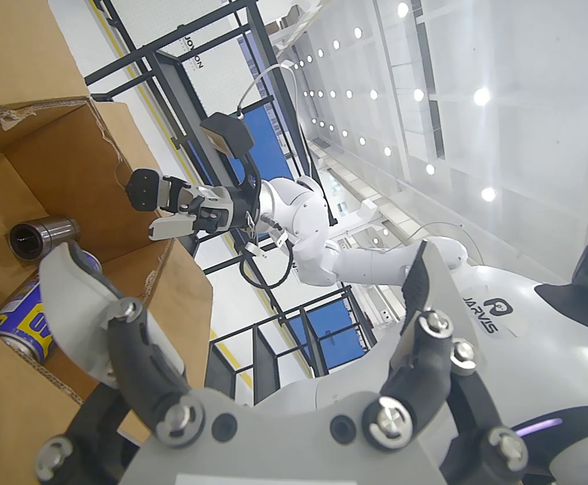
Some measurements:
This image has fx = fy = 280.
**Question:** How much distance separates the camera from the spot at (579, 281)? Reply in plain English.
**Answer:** Around 42.8 centimetres.

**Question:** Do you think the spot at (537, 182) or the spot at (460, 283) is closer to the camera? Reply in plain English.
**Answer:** The spot at (460, 283) is closest.

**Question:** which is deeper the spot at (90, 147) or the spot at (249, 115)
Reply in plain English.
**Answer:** The more distant is the spot at (249, 115).

